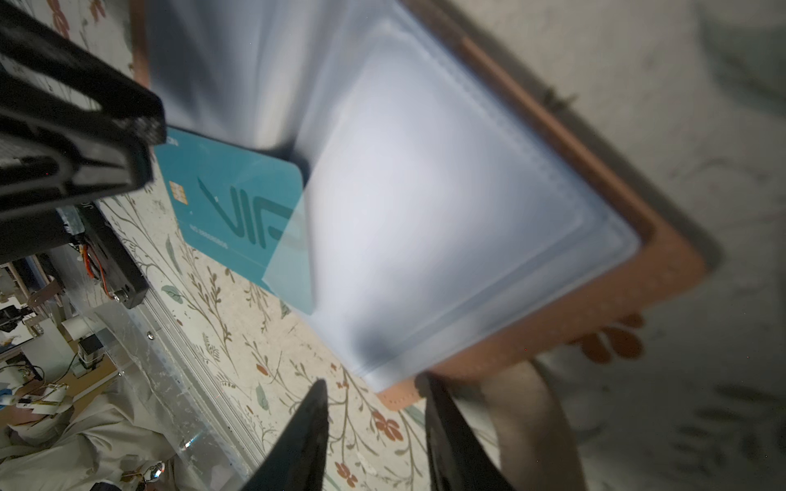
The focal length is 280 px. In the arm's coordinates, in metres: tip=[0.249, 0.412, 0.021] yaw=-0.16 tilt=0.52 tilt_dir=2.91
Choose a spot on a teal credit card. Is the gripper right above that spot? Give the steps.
Teal credit card: pixel (236, 190)
Going straight down, the gripper lands at: (394, 377)
Offset right in the image ~ -0.067 m
Offset up in the image ~ 0.059 m
Image right, in the arm's axes = (cos(yaw), sin(yaw)) = (cos(-0.16), sin(-0.16)) = (0.987, -0.159)
Image up, in the arm's axes = (-sin(yaw), cos(yaw)) = (0.159, 0.987)
Move = offset right * image right + offset up * image up = -0.067 * (0.987, -0.159) + 0.059 * (0.159, 0.987) = (-0.057, 0.069) m
New position = tip + move = (0.249, 0.412) + (-0.057, 0.069) = (0.192, 0.481) m
Distance to move = sqrt((-0.057)**2 + 0.069**2) = 0.089 m
Lined up (within 0.02 m)? 0.089 >= 0.02, so no
